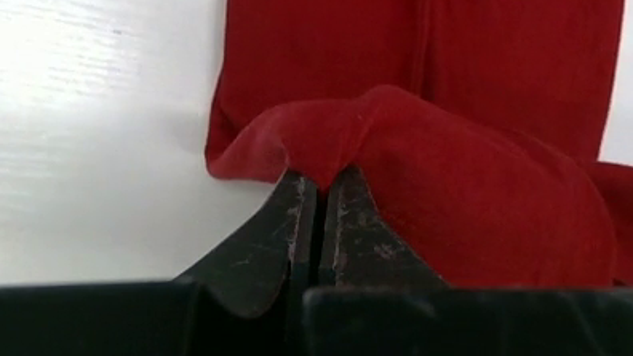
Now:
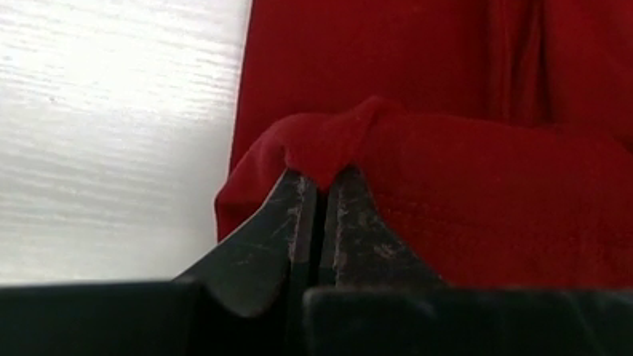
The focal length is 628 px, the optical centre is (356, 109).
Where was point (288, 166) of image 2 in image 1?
on the gripper
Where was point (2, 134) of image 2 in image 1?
out of view
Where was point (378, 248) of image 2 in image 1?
on the gripper
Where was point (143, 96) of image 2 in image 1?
out of view
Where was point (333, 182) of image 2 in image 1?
on the gripper
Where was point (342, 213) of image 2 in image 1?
on the gripper
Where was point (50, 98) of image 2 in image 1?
out of view
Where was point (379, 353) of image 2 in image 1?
on the gripper
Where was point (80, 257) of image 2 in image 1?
out of view
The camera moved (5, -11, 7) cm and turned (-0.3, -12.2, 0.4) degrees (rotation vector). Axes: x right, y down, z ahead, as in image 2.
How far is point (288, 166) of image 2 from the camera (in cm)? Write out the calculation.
In image 1: it moves with the camera, so can't triangulate
Depth by eye ≈ 13.7 cm
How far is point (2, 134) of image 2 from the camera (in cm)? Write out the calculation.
In image 1: out of view, so can't triangulate
Depth by eye ≈ 20.3 cm
